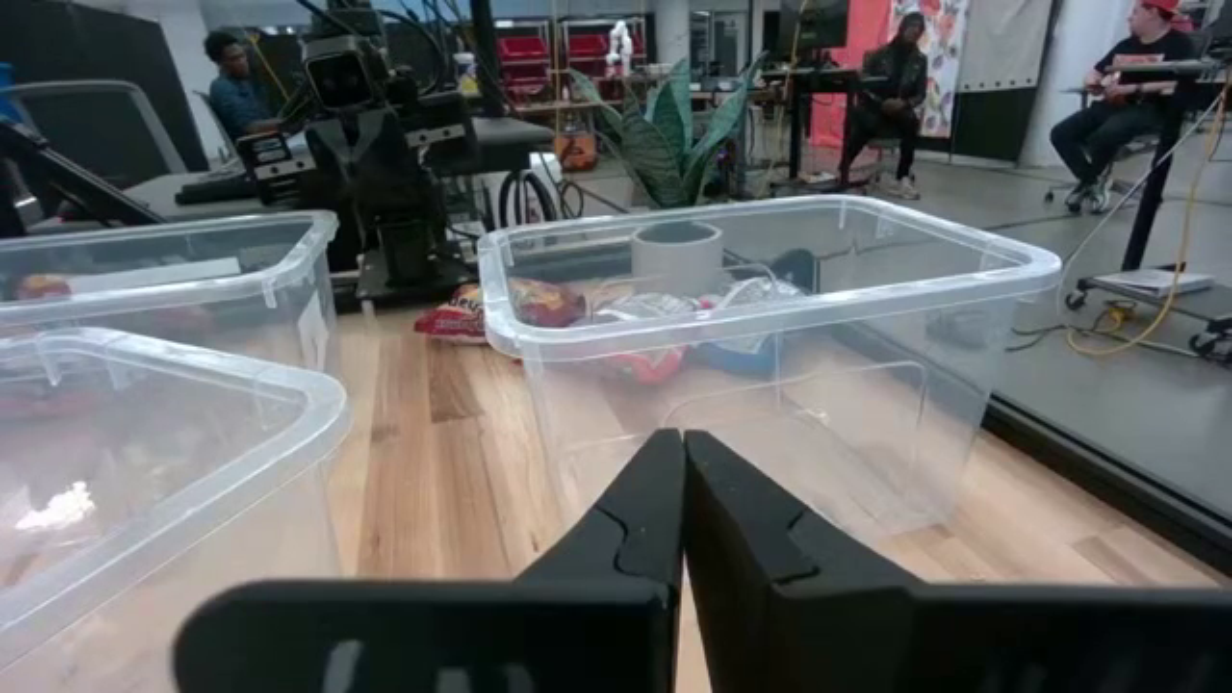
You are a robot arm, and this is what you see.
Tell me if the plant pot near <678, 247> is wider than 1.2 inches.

yes

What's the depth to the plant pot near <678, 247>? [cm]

approximately 41.1 centimetres

